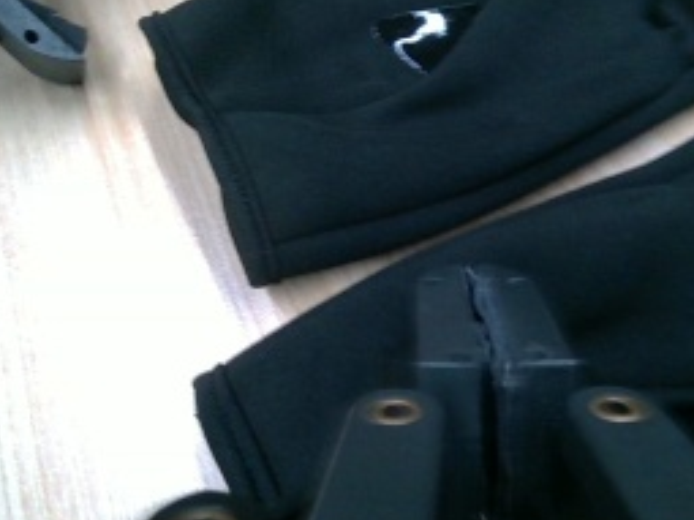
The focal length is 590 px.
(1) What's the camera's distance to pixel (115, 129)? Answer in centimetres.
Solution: About 16.6 centimetres.
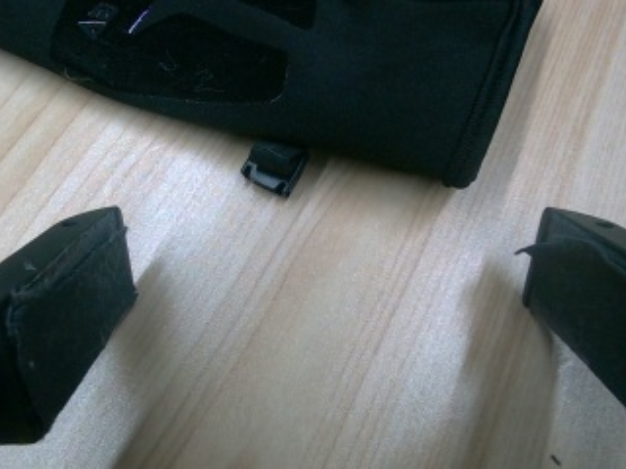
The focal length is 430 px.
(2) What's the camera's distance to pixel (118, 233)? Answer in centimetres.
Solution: About 8.1 centimetres.
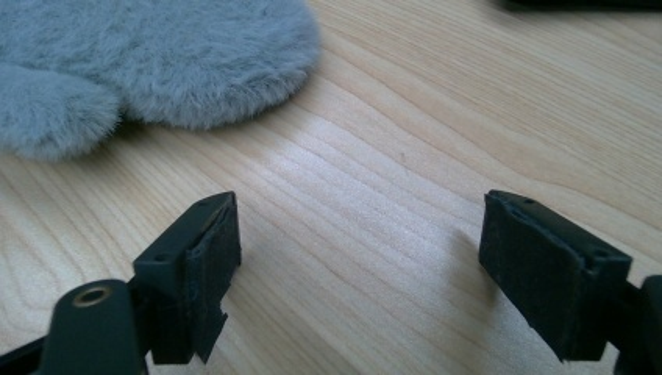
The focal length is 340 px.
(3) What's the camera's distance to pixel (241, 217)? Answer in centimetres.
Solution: About 11.1 centimetres.
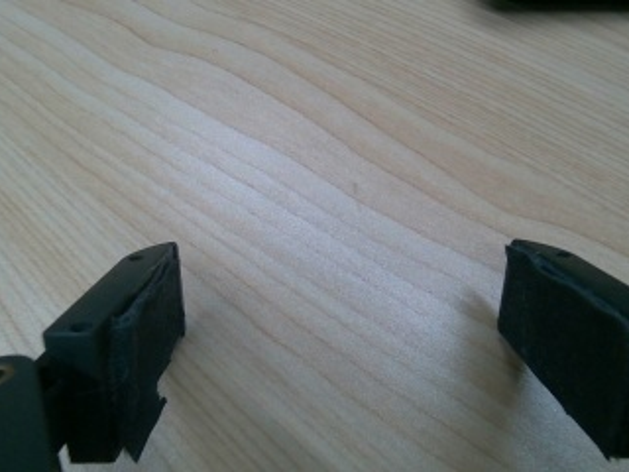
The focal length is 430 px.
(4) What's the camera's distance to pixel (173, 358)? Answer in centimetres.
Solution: About 9.9 centimetres.
